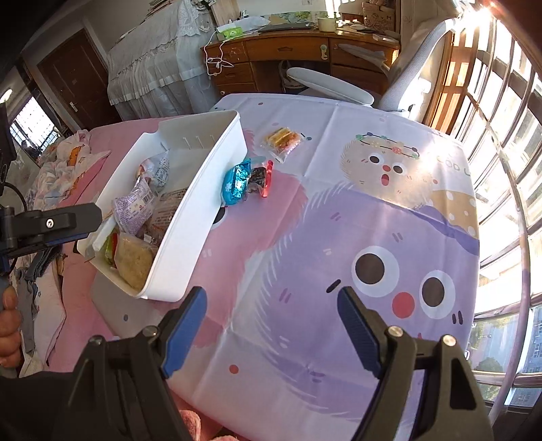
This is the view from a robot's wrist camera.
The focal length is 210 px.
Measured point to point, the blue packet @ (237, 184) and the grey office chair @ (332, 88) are 36.3 cm apart.
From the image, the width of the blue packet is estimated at 3.7 cm.
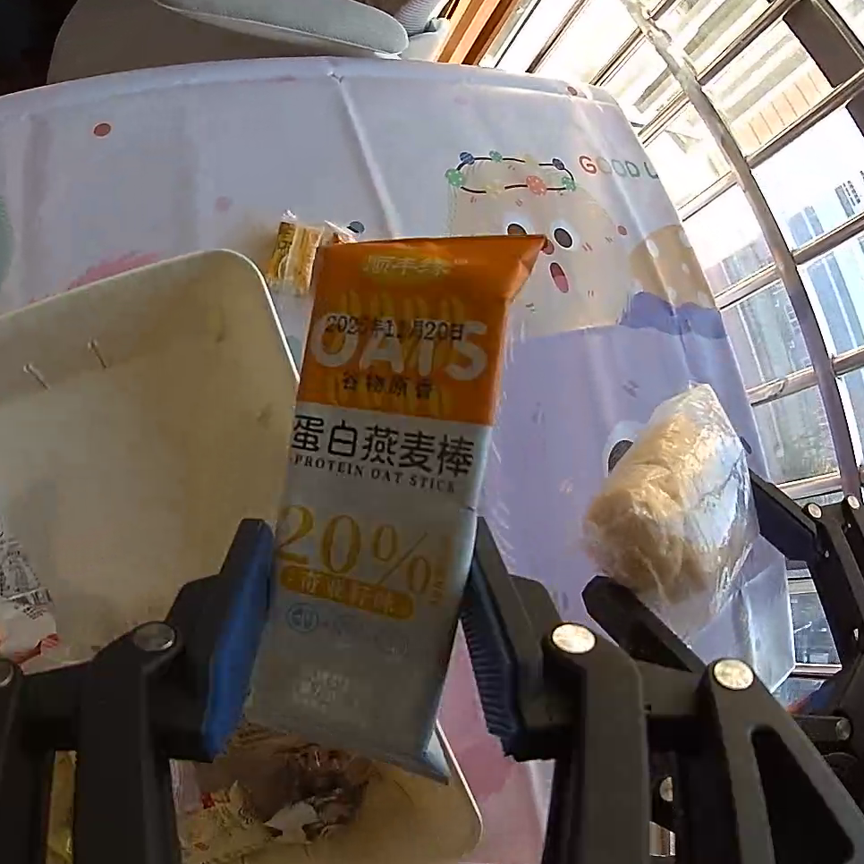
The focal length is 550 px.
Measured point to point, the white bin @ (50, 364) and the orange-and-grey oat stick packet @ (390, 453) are 23.0 cm apart.
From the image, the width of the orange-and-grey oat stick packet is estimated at 3.9 cm.
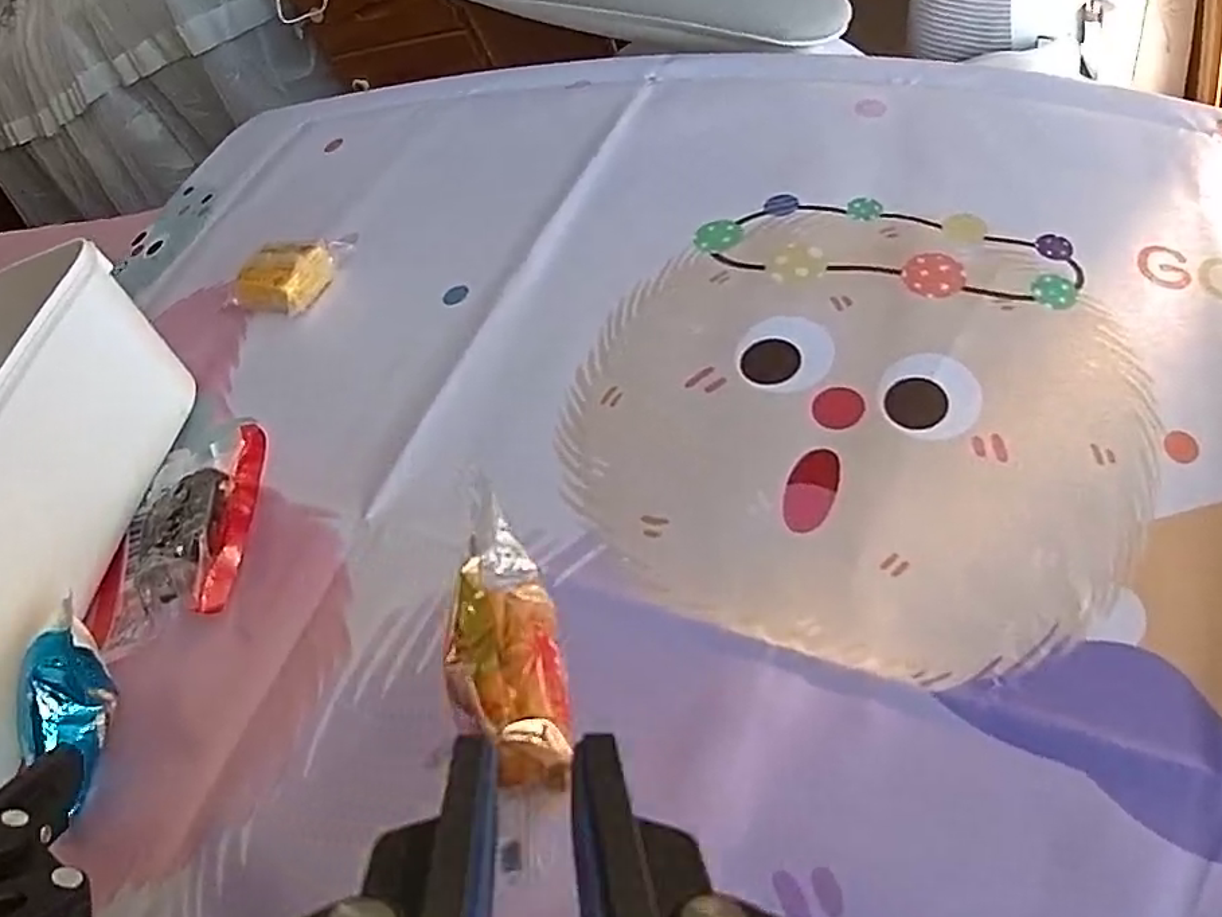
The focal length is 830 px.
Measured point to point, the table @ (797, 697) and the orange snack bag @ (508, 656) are 7.6 cm apart.
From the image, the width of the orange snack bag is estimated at 2.1 cm.
